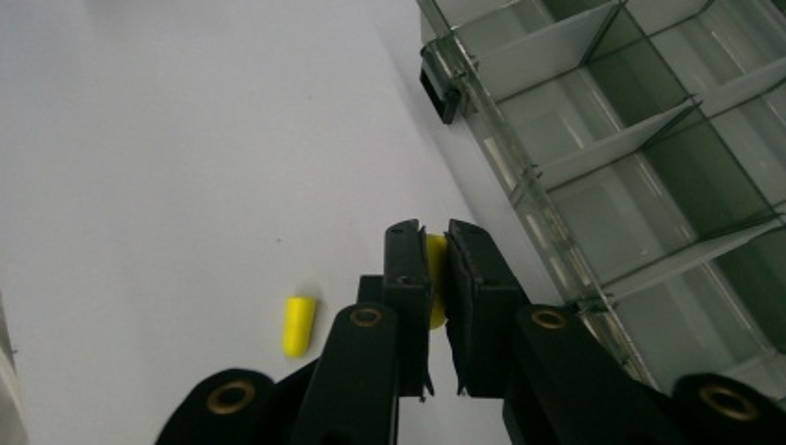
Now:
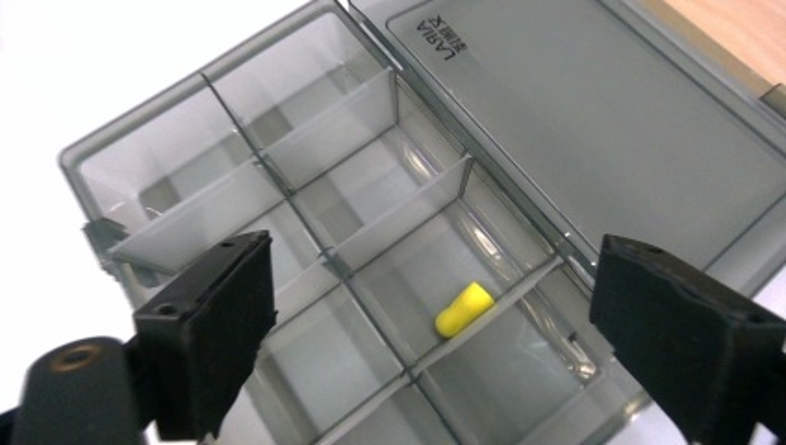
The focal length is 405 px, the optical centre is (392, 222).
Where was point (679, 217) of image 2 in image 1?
out of view
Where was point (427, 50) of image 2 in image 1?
out of view
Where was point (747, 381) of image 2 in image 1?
on the gripper
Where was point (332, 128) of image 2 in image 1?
out of view
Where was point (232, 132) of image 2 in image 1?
out of view
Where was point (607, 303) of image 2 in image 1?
on the gripper
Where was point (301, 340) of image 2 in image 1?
[587, 198]
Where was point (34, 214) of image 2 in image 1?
[322, 43]
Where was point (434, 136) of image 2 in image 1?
[740, 31]
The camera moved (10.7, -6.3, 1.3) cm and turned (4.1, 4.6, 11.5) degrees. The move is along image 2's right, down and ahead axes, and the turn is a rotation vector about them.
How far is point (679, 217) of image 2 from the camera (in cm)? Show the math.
Match in image 1: out of view, so can't triangulate
Depth ≈ 17.0 cm
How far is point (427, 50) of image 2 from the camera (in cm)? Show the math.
Match in image 1: out of view, so can't triangulate
Depth ≈ 18.8 cm
